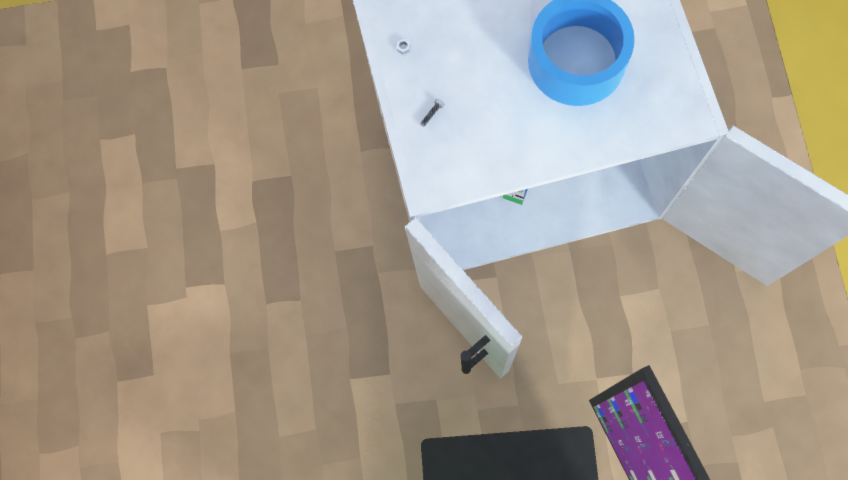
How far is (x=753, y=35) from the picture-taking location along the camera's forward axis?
1.198 meters

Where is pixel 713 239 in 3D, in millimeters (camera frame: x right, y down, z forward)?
(354, -1, 1090)

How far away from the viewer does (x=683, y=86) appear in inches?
34.31

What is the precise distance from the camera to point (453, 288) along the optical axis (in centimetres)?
86.9

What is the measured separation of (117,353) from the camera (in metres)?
1.132

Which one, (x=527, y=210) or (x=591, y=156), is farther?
(x=527, y=210)

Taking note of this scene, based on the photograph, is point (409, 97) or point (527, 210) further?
point (527, 210)

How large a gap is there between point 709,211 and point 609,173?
0.161 m

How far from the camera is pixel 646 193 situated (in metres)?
1.141

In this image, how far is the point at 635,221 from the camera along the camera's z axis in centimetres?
113.2

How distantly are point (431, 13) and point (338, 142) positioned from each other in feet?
1.066

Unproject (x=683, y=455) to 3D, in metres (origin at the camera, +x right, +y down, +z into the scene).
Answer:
(0.197, 0.164, 0.678)

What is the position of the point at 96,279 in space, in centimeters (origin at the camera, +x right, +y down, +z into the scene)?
(-42.5, 5.1, 115.8)

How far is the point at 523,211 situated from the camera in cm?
114.3

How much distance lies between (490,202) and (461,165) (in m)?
0.291

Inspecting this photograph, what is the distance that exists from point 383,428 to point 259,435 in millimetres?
153

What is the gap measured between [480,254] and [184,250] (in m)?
0.384

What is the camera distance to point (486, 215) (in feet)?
3.753

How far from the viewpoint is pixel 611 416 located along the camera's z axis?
89.4cm

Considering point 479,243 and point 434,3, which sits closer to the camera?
point 434,3

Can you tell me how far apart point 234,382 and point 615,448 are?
0.472 metres
